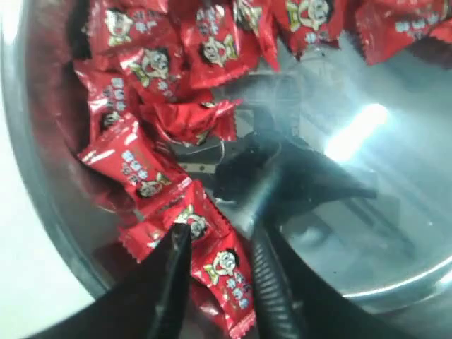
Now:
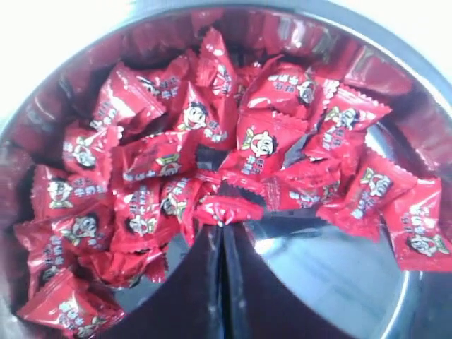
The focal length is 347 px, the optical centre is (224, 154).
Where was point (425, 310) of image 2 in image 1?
out of view
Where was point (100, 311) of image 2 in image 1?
[165, 168]
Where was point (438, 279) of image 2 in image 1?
out of view
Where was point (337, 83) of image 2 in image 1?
out of view
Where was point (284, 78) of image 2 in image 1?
out of view
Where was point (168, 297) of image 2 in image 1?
on the gripper
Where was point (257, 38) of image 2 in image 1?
out of view
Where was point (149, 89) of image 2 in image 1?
out of view
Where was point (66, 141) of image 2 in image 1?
out of view
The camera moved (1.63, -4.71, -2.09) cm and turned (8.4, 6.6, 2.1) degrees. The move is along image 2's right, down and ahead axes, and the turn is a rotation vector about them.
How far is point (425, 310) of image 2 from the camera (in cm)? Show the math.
Match in image 1: out of view, so can't triangulate
Depth by eye ~ 16.9 cm
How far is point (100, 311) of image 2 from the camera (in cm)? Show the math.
Match in image 1: (165, 168)
Lens distortion: small
Without the rotation = (165, 168) rotated by (-8.4, -6.6, -2.1) degrees = (123, 224)
Shift in y = 224 - 311 = -87 px
Pixels from centre = 224 - 154 = 70 px
Depth = (focal length * move down - pixels from centre * move ahead) / shift = (347 * (-4.71) - 70 * (-2.09)) / (-87) = (-1634.37 - (-146.3)) / (-87) = -1488.07 / (-87) = 17.1 cm
